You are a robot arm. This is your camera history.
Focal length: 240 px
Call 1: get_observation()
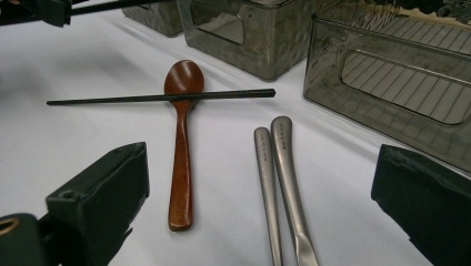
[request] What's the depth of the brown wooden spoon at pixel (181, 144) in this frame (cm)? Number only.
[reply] 19.3
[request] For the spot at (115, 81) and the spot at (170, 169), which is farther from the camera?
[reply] spot at (115, 81)
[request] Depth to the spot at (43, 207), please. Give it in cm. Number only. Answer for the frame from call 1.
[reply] 17.3
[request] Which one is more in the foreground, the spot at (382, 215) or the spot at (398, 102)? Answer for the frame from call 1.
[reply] spot at (382, 215)
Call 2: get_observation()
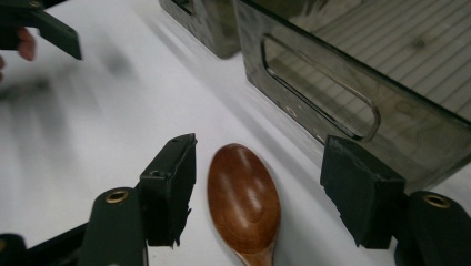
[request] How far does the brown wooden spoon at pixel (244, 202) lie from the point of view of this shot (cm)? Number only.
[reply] 13.7
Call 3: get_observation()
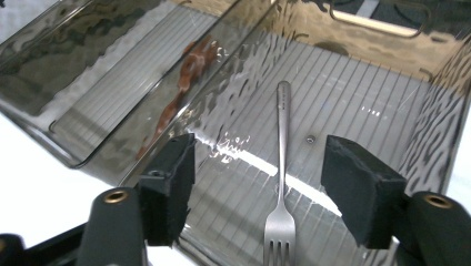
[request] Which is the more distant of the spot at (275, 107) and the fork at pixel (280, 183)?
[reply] spot at (275, 107)
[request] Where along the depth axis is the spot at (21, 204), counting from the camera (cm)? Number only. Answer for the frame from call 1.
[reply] 17.6
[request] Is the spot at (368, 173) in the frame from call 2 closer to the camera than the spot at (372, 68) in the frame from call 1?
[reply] yes
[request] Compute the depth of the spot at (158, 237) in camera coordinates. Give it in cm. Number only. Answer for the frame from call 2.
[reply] 6.9
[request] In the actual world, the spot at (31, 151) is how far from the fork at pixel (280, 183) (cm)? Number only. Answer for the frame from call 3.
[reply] 27.0
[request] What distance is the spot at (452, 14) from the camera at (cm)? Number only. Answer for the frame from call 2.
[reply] 21.4
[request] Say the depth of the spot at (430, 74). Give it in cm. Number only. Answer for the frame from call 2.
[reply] 18.2
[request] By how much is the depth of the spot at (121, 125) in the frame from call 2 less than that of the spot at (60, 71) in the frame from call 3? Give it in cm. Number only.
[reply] 6.5
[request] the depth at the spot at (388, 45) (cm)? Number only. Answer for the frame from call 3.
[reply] 24.1
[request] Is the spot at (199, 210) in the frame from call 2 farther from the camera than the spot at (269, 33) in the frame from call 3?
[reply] no
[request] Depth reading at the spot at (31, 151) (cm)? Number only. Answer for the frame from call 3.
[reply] 26.4
